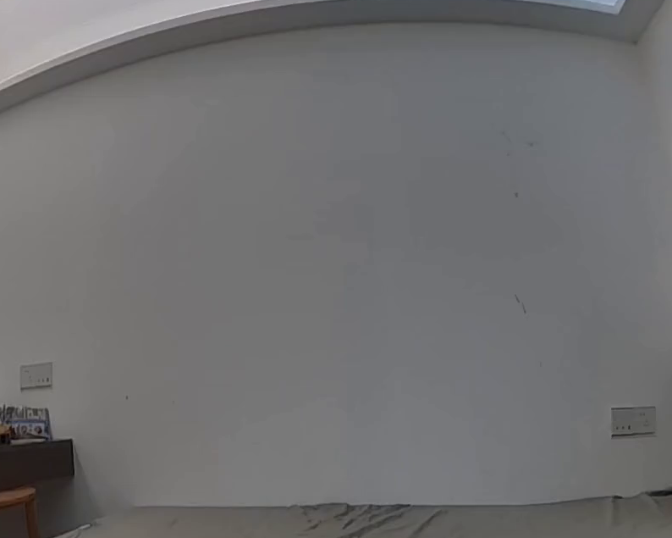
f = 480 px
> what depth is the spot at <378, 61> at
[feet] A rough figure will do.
Around 6 ft.
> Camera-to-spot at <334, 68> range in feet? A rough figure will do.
Maybe 6 ft.
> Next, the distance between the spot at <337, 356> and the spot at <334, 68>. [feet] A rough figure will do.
Around 4 ft.
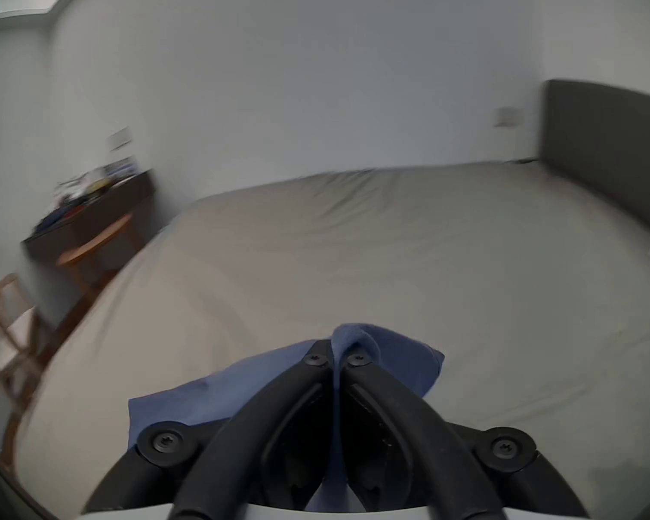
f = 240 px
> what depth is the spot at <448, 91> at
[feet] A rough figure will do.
Around 3 ft.
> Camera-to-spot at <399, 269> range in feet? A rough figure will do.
Maybe 2 ft.
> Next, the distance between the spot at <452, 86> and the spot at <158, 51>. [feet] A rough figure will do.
Around 5 ft.
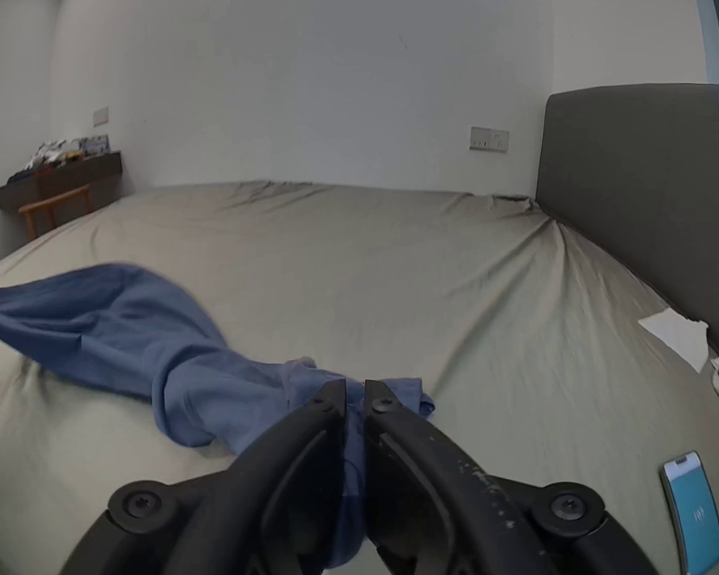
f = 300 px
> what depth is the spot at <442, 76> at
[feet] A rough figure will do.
Around 3 ft.
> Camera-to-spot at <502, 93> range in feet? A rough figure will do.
Maybe 3 ft.
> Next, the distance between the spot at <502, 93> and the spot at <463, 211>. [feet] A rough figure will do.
Around 2 ft.
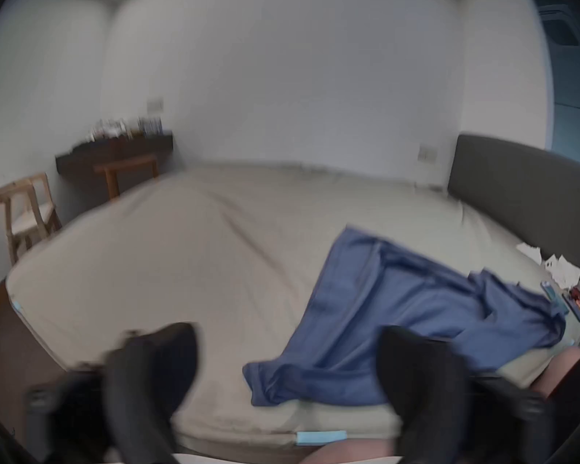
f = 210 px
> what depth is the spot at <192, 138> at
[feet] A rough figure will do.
Around 5 ft.
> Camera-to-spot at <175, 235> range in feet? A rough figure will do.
Maybe 2 ft.
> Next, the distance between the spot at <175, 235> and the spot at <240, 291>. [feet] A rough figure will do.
Around 1 ft.
